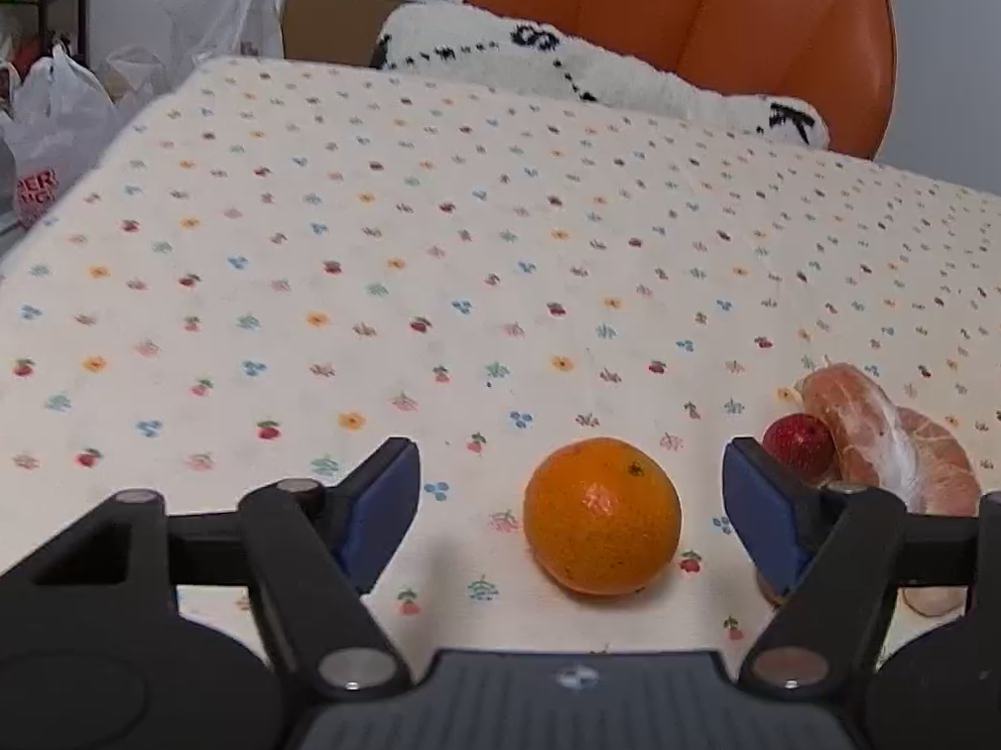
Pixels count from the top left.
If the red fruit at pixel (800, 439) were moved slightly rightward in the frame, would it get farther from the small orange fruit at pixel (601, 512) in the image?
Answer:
Yes
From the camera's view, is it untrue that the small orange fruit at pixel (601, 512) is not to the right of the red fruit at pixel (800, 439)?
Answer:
No
